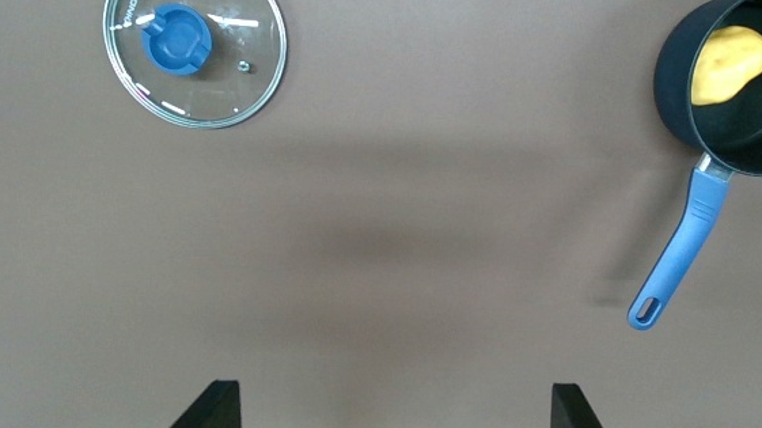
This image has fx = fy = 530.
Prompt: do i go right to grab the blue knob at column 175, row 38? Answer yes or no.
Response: No

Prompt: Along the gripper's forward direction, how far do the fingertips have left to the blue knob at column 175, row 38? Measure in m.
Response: That'd be 0.316 m.

